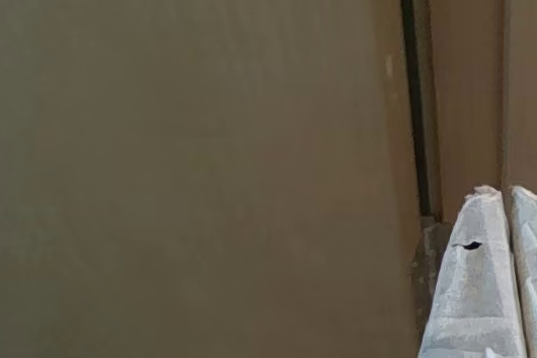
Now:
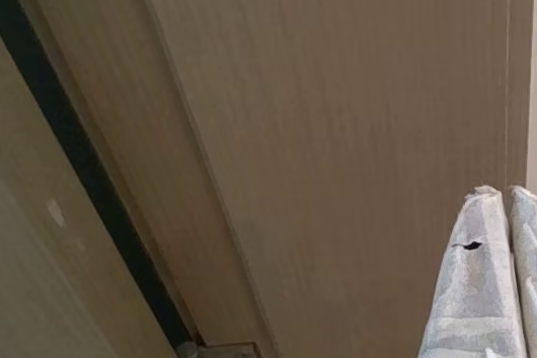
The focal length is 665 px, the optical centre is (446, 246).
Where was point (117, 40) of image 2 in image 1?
out of view
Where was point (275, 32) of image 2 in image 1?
out of view
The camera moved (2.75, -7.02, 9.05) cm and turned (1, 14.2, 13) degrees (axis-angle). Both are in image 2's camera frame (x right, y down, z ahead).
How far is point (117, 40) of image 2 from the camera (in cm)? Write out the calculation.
In image 1: out of view, so can't triangulate
Depth by eye ~ 35.4 cm
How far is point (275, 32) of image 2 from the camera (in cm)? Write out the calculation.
In image 1: out of view, so can't triangulate
Depth by eye ~ 34.3 cm
